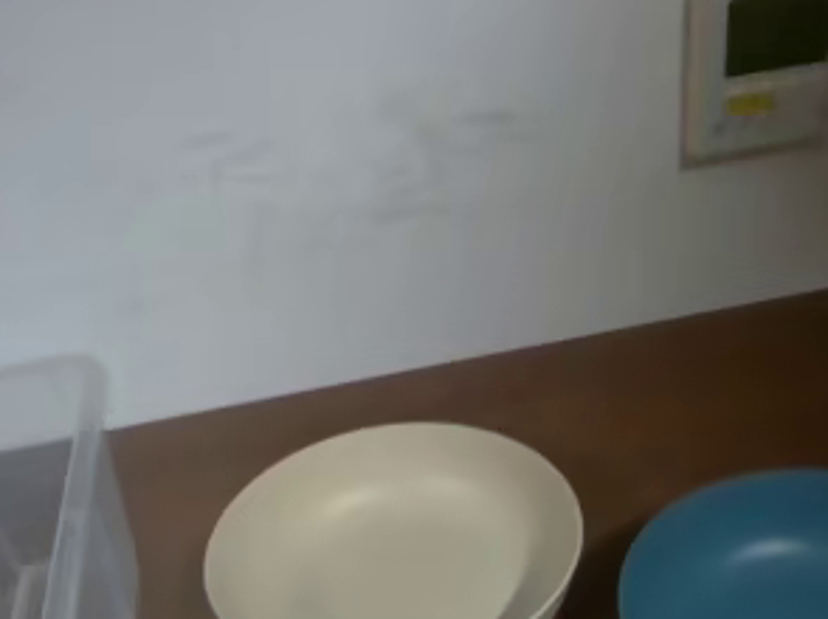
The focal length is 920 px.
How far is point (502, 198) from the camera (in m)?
0.68
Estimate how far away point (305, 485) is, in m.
0.56
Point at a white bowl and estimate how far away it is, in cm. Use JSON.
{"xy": [398, 541], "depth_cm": 55.6}
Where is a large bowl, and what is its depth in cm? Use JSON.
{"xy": [818, 583], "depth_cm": 49.3}
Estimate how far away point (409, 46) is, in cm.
61.0
